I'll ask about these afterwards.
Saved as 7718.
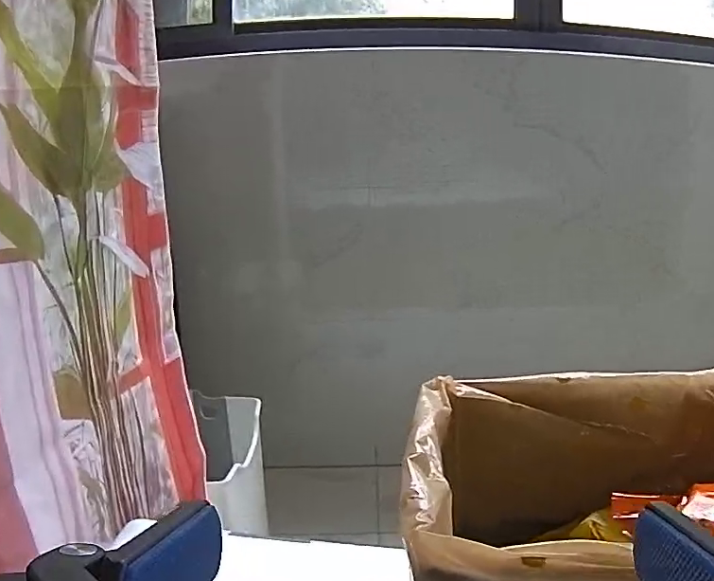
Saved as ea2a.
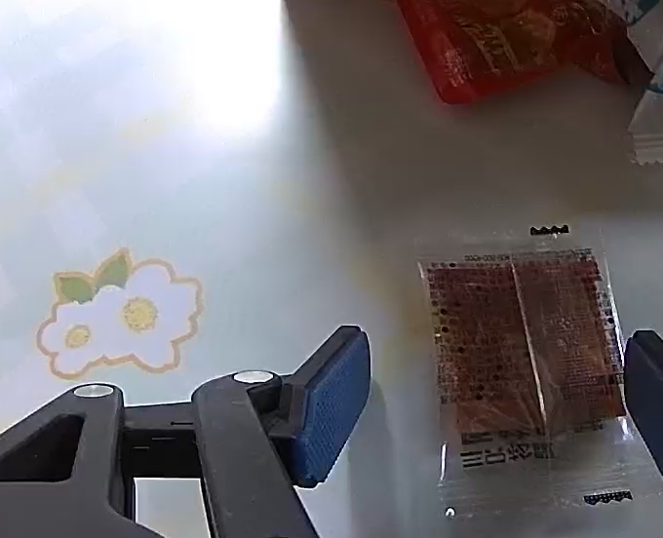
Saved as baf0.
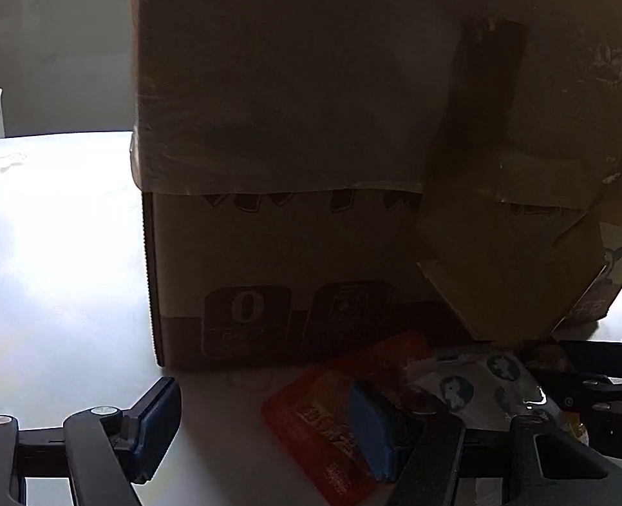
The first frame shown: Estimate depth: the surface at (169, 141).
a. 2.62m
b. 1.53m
b
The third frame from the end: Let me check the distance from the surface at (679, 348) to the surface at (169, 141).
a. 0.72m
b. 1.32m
b
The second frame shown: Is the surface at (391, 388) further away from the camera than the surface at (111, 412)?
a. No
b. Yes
b
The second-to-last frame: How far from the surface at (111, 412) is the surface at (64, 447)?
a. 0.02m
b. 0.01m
b
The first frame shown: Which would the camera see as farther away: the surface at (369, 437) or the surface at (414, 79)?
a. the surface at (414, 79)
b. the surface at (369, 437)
b
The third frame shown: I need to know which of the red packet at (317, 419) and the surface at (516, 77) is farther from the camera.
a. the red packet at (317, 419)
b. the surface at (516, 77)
a
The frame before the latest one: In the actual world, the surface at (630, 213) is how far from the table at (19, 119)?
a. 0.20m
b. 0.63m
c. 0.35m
a
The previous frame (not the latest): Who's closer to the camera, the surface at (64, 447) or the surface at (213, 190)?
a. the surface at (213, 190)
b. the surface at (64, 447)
b
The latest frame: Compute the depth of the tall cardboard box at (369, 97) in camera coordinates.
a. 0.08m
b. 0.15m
b
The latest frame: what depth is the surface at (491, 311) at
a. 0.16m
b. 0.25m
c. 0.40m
a
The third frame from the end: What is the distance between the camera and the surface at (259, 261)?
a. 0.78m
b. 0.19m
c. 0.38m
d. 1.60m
d
